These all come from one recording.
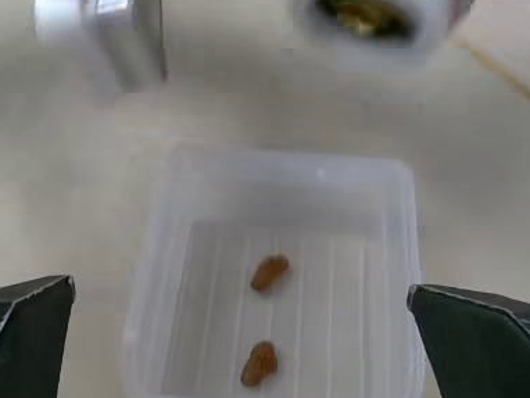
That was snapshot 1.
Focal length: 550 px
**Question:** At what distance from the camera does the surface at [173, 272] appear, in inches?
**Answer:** 9.6

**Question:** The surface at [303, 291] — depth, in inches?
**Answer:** 9.6

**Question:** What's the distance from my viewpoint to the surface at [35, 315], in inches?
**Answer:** 3.1

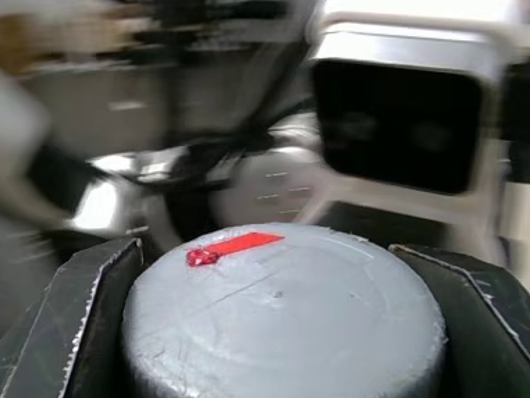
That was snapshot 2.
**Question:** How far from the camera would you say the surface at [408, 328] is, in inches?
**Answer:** 2.8

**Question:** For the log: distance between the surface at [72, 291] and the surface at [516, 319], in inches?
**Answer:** 2.3

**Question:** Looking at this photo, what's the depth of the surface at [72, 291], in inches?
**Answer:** 2.8

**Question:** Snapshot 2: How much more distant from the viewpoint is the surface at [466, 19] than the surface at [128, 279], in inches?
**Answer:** 1.5

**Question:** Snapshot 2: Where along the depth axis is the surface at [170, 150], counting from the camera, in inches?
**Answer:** 11.9

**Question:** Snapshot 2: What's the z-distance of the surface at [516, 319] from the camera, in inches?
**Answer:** 2.8

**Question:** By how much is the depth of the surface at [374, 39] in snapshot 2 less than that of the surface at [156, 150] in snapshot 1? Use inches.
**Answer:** 6.1

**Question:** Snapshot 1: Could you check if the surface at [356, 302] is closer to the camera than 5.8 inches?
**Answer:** no

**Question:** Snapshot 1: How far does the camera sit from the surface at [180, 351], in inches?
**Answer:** 8.8

